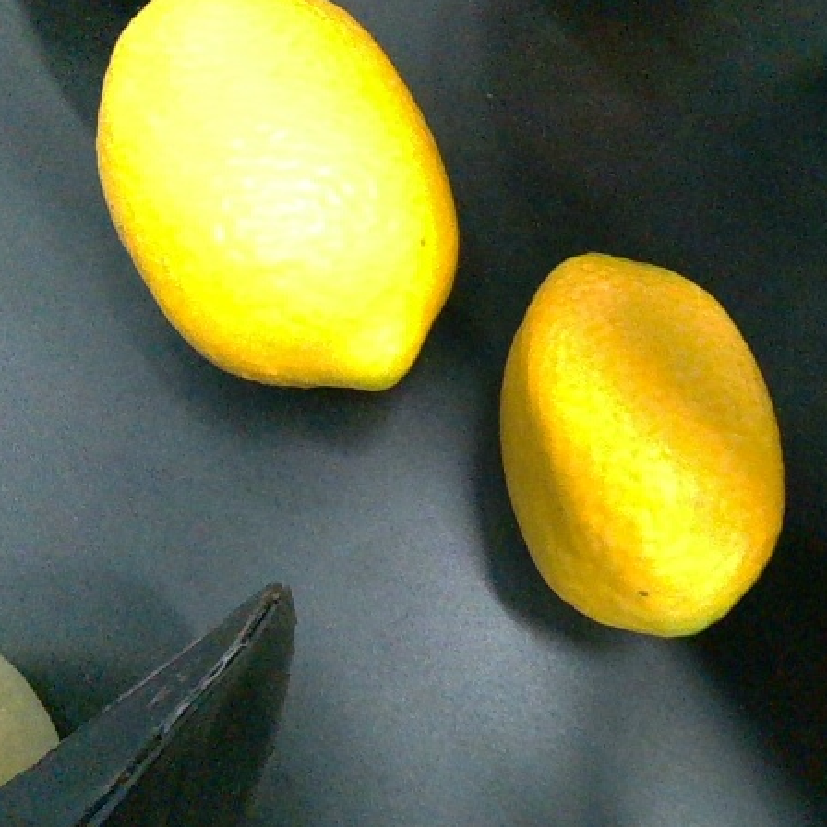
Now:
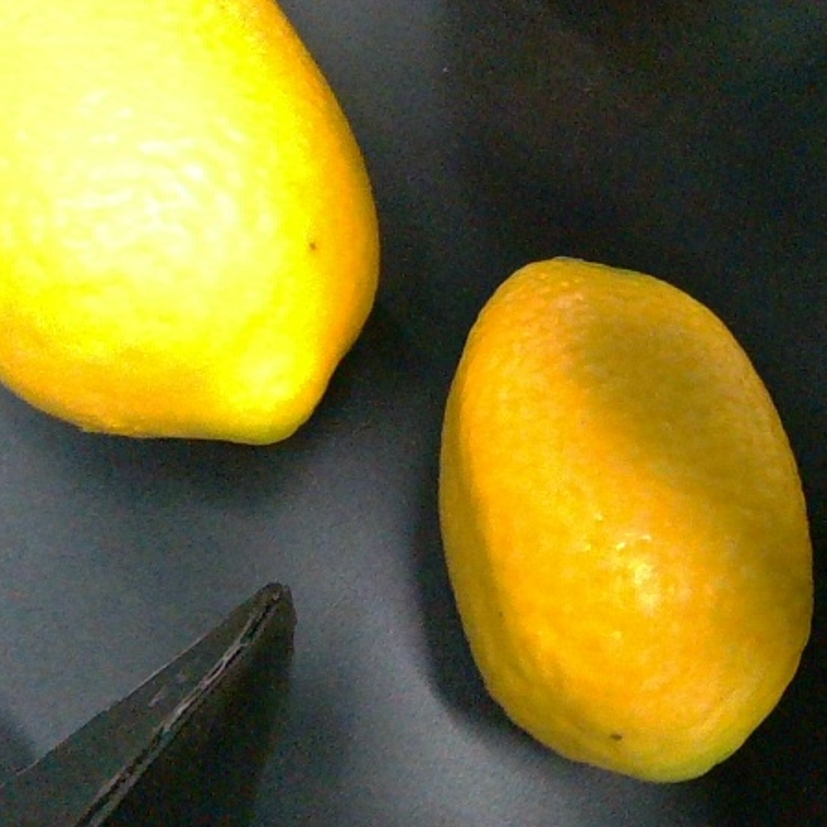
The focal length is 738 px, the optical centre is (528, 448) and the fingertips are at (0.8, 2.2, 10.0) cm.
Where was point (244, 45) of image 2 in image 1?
[376, 94]
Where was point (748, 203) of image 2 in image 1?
[740, 209]
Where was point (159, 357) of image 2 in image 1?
[316, 322]
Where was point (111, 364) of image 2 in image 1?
[280, 328]
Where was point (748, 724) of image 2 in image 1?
[737, 589]
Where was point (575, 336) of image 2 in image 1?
[613, 311]
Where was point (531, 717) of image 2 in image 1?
[579, 587]
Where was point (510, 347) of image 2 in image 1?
[565, 318]
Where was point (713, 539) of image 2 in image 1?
[713, 454]
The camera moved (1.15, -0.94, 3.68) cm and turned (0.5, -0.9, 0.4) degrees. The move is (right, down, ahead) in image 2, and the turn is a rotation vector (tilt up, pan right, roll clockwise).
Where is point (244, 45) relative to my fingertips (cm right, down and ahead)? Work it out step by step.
Same point in image 1: (376, 94)
Lens distortion: small
Corrected for the turn = (376, 94) rotated by (-0.5, 0.9, -0.4) degrees = (386, 104)
Shift in x = 386 - 244 = 142 px
Pixels from centre = 386 - 528 = -142 px
Depth = (focal length * move right - pixels from centre * move ahead) / shift = (738 * 1.15 - (-142) * 3.68) / 142 = (848.7 - (-522.56)) / 142 = 1371.26 / 142 = 9.7 cm
Right of the camera = (x - centre x) * depth / focal length = (244 - 528) * 9.7 / 738 = -3.7 cm
Down from the camera = (y - centre y) * depth / focal length = (45 - 448) * 9.7 / 738 = -5.3 cm
Offset = (right, down, depth) - fingertips = (-3.7, -5.3, 9.7) - (0.8, 2.2, 10.0) = (-4.5, -7.5, -0.3) cm
If I closed now, would that point be between the fingertips? no
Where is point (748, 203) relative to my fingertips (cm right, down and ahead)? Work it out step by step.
Same point in image 1: (740, 209)
Lens distortion: small, but the shift is too small to rely on once the turn is undone
Depth ~ 17.1 cm
Right of the camera = (x - centre x) * depth / focal length = (748 - 528) * 17.1 / 738 = 5.1 cm
Down from the camera = (y - centre y) * depth / focal length = (203 - 448) * 17.1 / 738 = -5.7 cm
Offset = (right, down, depth) - fingertips = (5.1, -5.7, 17.1) - (0.8, 2.2, 10.0) = (4.3, -7.9, 7.1) cm
If I closed now, would that point be between the fingertips? no
